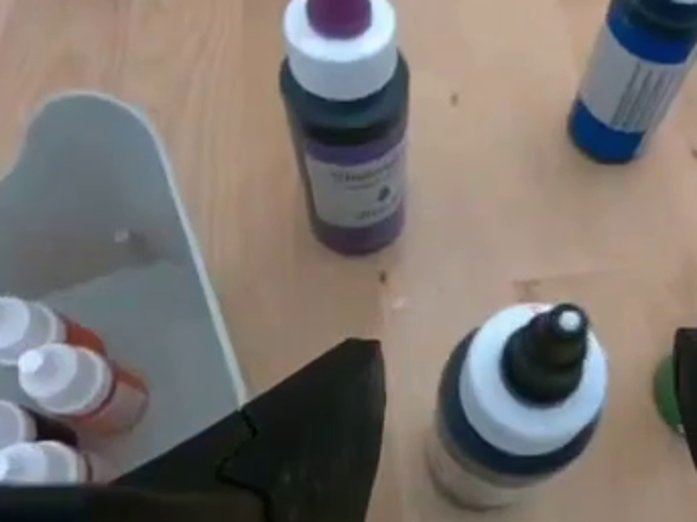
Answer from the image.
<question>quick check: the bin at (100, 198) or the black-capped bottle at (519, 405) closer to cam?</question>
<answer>black-capped bottle</answer>
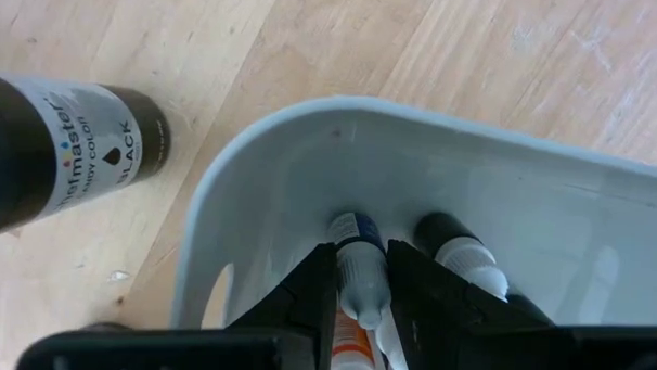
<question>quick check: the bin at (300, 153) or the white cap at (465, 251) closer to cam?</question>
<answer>white cap</answer>
